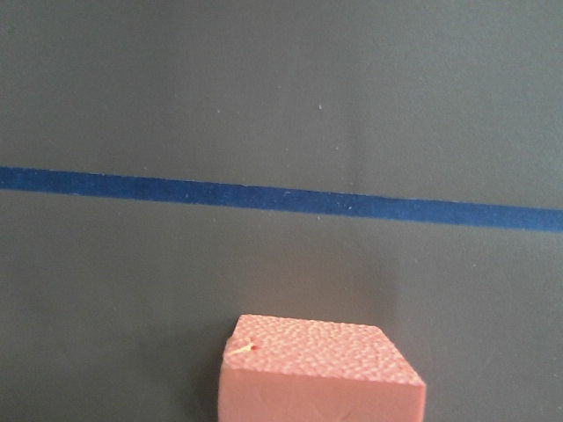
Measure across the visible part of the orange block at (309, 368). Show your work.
Real span ≈ 5.9 cm
Endpoints: (222, 368), (412, 368)
Span in the image = 412 - 222 = 190 px
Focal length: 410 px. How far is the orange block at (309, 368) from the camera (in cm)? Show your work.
Depth = focal length × real span / span in the image = 410 × 5.9 / 190 = 12.7 cm
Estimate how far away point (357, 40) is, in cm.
17.5
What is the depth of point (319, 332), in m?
0.158
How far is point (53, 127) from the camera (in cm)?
17.6
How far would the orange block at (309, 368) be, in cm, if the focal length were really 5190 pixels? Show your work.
Depth = focal length × real span / span in the image = 5190 × 5.9 / 190 = 161.2 cm
